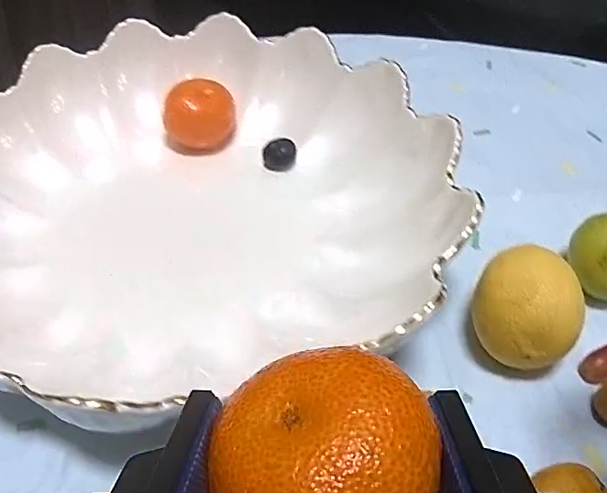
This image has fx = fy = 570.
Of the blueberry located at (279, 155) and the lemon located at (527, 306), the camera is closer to the lemon.
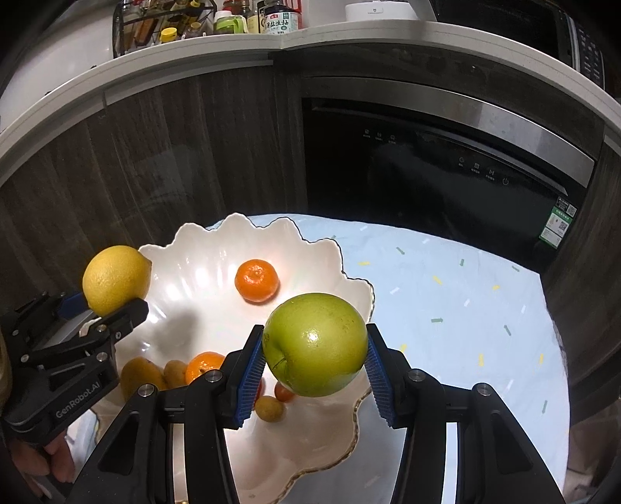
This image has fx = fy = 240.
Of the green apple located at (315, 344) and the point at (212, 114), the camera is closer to the green apple located at (315, 344).
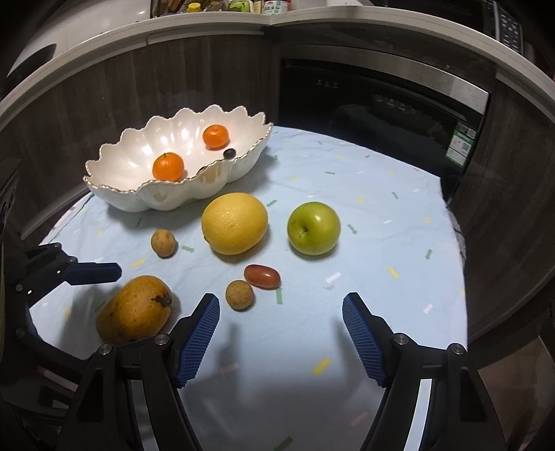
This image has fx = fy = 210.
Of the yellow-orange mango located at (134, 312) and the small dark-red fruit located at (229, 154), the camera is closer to the yellow-orange mango.
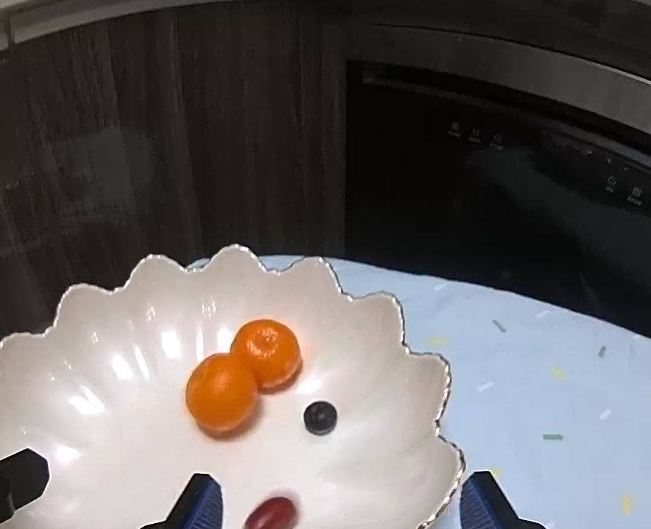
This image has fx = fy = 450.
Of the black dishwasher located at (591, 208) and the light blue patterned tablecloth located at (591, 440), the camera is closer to the light blue patterned tablecloth.
